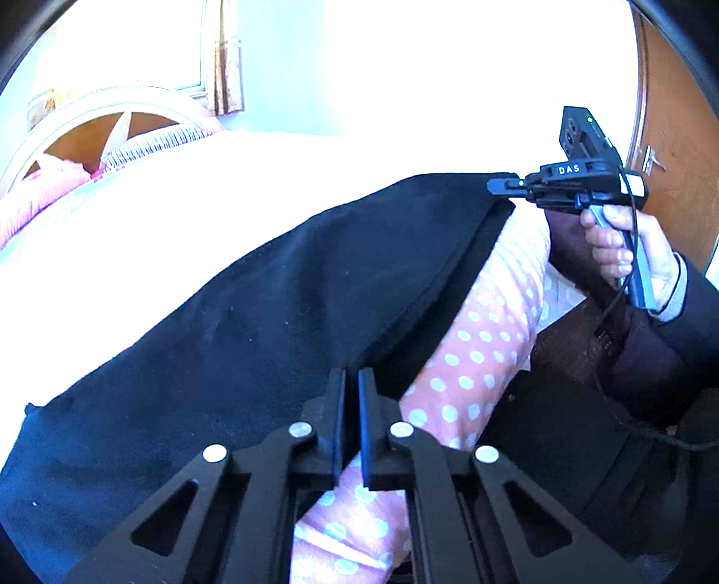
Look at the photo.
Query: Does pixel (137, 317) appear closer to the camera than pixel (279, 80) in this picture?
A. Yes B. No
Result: A
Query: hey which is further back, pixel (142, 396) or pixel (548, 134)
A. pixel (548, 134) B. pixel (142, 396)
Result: A
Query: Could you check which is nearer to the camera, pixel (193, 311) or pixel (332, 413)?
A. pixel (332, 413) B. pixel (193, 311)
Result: A
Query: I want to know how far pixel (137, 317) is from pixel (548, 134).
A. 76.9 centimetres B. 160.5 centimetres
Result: B
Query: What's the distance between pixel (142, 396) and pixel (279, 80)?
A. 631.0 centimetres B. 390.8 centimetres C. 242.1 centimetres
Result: C
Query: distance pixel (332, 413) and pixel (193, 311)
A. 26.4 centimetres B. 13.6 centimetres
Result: B
